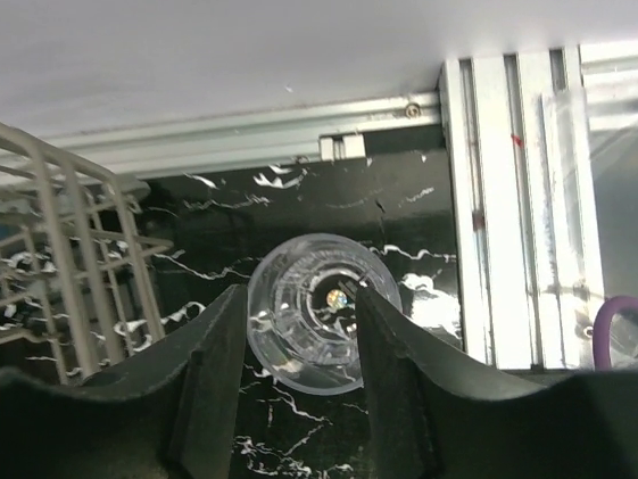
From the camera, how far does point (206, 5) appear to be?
231mm

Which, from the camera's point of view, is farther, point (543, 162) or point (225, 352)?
point (543, 162)

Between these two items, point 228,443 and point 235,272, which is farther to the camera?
point 235,272

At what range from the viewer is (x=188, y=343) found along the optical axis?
95 mm

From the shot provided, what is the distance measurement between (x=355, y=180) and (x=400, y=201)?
0.036 metres

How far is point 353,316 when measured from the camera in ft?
1.042

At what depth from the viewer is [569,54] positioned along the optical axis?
1.011ft

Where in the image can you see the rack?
[41, 224]

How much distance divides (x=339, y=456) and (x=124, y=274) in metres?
0.212

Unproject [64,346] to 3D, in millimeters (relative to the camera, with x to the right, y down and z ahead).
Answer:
(-205, 86, 350)

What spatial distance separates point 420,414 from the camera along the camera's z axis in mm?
70

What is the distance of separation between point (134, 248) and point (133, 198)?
0.298 ft

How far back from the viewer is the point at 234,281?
0.333m

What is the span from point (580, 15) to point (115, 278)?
36.8cm

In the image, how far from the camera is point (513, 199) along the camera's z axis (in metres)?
0.308

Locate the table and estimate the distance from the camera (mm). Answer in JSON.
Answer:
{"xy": [313, 206], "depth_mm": 328}

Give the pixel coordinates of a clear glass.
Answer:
(319, 331)

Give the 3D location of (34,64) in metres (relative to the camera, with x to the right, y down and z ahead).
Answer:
(-0.183, -0.113, 0.279)

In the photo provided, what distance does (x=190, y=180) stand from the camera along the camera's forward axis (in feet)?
1.127

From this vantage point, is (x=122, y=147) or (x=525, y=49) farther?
(x=122, y=147)
